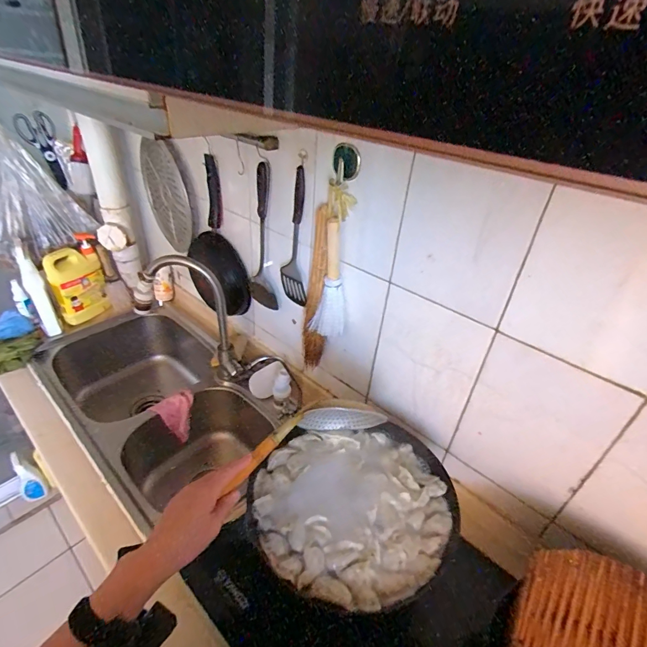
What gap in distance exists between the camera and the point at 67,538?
1403mm

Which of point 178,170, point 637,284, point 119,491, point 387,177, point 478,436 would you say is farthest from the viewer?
point 178,170

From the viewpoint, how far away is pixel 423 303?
674 millimetres

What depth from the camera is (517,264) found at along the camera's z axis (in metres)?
0.543

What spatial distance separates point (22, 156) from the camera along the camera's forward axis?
1.006 meters

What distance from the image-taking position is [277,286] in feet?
3.042

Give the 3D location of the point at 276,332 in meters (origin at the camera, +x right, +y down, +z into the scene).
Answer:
(-0.131, 0.024, 1.059)

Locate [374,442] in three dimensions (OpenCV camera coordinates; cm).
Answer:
(9.6, 22.4, 72.2)

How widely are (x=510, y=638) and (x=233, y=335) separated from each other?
859mm

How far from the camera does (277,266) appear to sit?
88.3cm

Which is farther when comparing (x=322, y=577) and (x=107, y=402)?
(x=107, y=402)

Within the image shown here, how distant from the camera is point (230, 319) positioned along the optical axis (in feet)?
3.508

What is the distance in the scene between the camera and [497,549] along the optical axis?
0.724m

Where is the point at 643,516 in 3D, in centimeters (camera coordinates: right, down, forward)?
(46.7, 28.1, 55.7)

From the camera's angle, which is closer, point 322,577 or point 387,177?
point 322,577

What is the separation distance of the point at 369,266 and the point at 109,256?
865mm

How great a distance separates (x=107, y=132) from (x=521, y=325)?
1113mm

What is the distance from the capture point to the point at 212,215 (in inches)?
38.21

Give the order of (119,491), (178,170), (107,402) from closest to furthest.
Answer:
(119,491), (178,170), (107,402)

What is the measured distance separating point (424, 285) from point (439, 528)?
1.284 ft

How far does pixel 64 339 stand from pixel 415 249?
1042 millimetres

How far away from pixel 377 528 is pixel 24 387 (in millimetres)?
973

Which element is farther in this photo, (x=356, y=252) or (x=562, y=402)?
(x=356, y=252)
